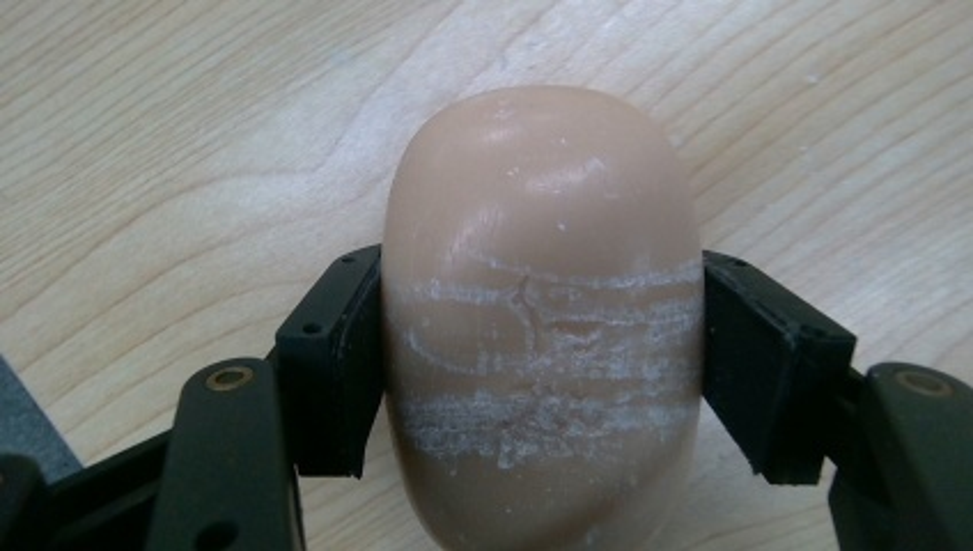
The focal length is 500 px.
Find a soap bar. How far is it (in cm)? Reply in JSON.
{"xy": [542, 258], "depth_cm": 6.7}
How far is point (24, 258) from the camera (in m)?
0.117
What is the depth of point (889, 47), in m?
0.101
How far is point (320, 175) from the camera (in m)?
0.110
